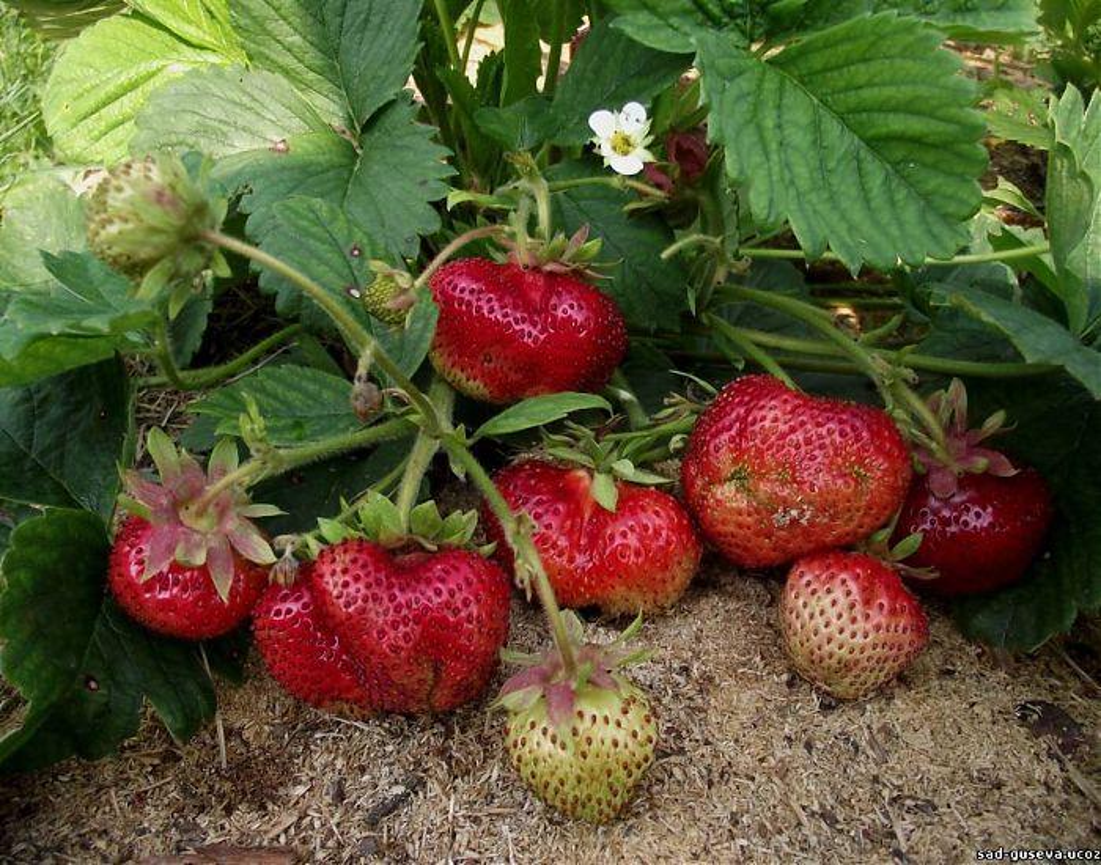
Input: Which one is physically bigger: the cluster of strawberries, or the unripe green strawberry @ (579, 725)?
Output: my pick is the cluster of strawberries
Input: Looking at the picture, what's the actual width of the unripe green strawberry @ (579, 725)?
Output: I'd say 1 inch.
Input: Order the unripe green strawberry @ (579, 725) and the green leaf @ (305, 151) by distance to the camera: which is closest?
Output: Looks like the unripe green strawberry.
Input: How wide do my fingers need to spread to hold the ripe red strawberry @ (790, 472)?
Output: Probably around 2 inches.
